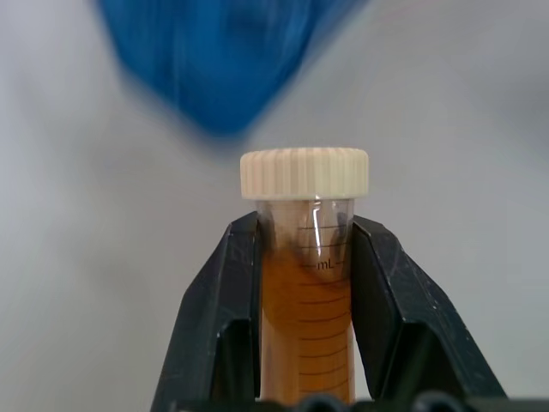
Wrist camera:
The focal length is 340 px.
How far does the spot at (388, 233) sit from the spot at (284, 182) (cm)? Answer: 2.8 cm
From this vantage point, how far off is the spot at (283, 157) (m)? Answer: 0.079 m
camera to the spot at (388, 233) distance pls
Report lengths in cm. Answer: 8.2 cm
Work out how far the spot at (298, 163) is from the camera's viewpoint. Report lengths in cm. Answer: 7.8 cm
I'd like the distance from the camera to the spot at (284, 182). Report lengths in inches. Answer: 3.1 in
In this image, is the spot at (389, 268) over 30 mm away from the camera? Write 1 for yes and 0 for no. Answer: 1
